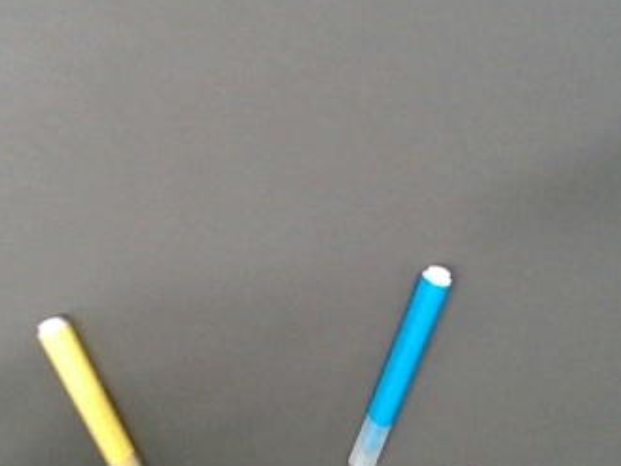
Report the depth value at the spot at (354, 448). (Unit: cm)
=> 43.5 centimetres
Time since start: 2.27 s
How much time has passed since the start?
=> 2.27 s
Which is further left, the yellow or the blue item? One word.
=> Yellow
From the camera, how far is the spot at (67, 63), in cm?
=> 36.9 centimetres
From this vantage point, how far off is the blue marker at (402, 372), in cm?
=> 40.9 centimetres
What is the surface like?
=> It is a plain, smooth grey surface.
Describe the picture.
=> A yellow marker and a blue marker, both with white ends, lie apart on a plain grey surface.
